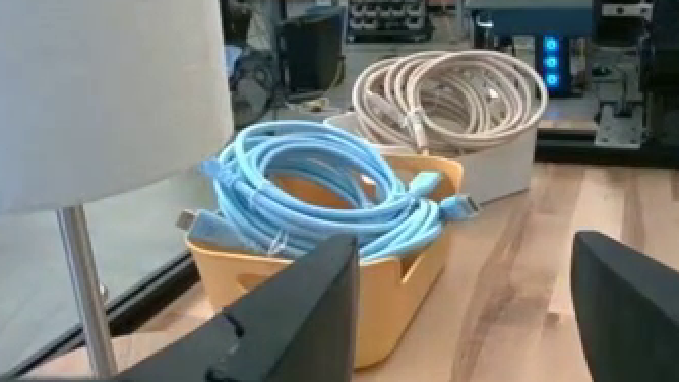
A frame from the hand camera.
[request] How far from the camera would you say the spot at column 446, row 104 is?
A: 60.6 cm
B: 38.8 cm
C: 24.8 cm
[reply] A
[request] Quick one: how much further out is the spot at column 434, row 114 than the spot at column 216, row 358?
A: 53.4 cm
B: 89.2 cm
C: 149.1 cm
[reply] A
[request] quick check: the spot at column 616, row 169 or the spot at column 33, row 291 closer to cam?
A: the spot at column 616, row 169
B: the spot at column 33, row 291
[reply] A
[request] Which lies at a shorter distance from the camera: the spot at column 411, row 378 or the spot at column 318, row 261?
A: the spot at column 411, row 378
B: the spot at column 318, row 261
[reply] B
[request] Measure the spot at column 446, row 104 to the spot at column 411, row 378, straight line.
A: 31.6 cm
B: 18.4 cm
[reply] A
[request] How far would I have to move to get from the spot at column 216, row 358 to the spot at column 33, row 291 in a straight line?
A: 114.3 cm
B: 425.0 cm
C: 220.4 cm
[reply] C
